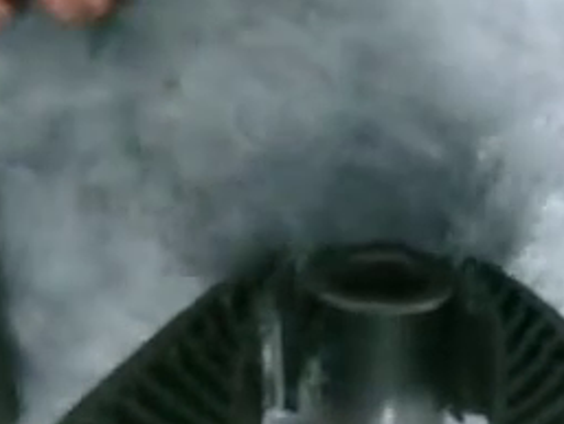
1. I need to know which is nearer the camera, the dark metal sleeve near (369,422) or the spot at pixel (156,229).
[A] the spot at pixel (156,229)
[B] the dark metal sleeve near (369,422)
[B]
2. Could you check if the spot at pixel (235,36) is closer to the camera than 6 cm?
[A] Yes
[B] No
[B]
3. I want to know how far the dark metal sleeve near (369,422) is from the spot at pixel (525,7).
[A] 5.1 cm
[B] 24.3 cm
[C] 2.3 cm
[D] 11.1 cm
[A]
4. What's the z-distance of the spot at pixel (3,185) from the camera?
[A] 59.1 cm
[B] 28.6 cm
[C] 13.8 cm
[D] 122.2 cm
[C]
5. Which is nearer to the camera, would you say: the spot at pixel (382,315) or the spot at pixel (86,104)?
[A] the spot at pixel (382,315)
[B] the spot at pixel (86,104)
[A]
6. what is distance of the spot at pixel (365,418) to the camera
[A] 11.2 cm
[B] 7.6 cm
[A]
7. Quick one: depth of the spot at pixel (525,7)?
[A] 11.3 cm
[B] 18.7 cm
[A]
